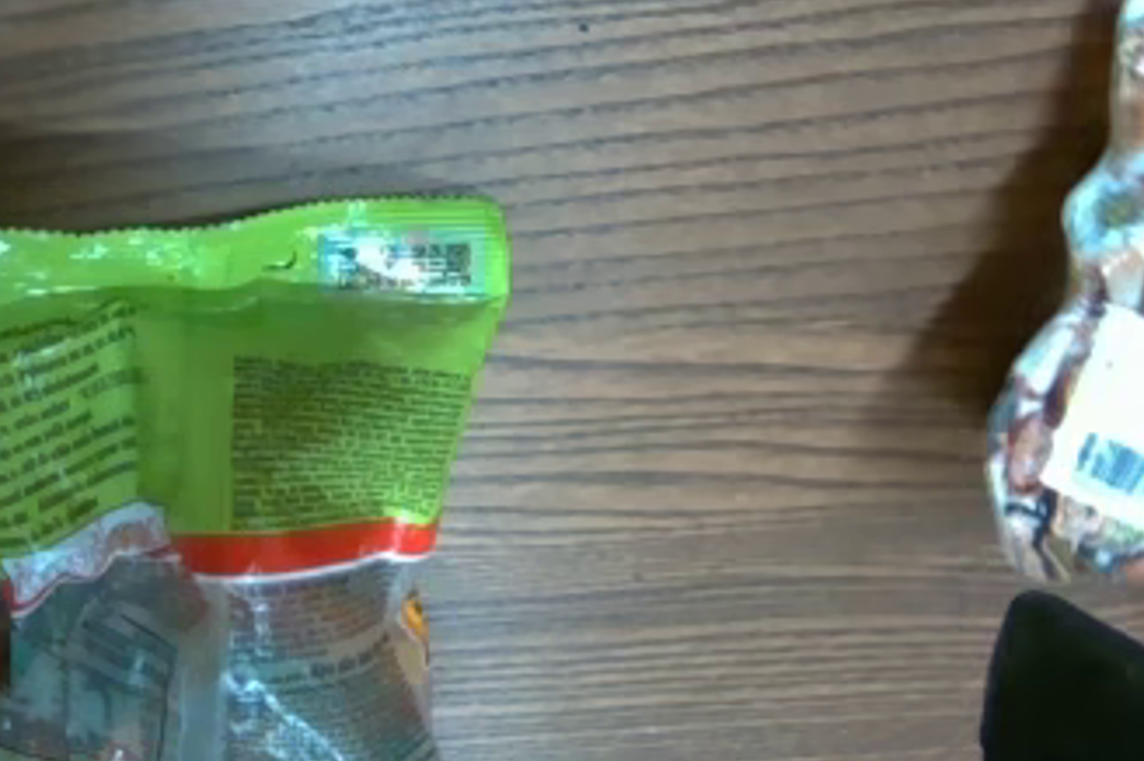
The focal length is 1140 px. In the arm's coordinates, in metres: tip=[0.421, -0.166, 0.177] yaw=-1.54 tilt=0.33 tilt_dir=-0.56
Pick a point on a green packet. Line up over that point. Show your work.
Green packet: at (186, 389)
Going straight down, the gripper lands at: (259, 269)
Gap right in the picture ≈ -0.018 m
Gap up in the picture ≈ -0.023 m
Picture right, in the arm's axes = (cos(yaw), sin(yaw)) = (cos(-1.54), sin(-1.54)) = (0.031, -1.000)
Picture up, in the arm's axes = (-sin(yaw), cos(yaw)) = (1.000, 0.031)
Move = gap right × picture right + gap up × picture up = -0.018 × (0.031, -1.000) + (-0.023) × (1.000, 0.031) = (-0.024, 0.017) m
Goal = tip + move = (0.421, -0.166) + (-0.024, 0.017) = (0.397, -0.149) m
Length of the move = √((-0.024)² + 0.017²) = 0.029 m
Lined up before moving (within 0.02 m)? 0.029 ≥ 0.02, so no
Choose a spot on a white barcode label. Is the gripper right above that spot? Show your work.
White barcode label: at (1142, 441)
Going straight down, the gripper lands at: (259, 269)
Gap right in the picture ≈ 0.217 m
Gap up in the picture ≈ -0.044 m
Picture right, in the arm's axes = (cos(yaw), sin(yaw)) = (cos(-1.54), sin(-1.54)) = (0.031, -1.000)
Picture up, in the arm's axes = (-sin(yaw), cos(yaw)) = (1.000, 0.031)
Move = gap right × picture right + gap up × picture up = 0.217 × (0.031, -1.000) + (-0.044) × (1.000, 0.031) = (-0.037, -0.218) m
Goal = tip + move = (0.421, -0.166) + (-0.037, -0.218) = (0.384, -0.384) m
Length of the move = √((-0.037)² + (-0.218)²) = 0.221 m
Lined up (within 0.02 m)? 0.221 ≥ 0.02, so no
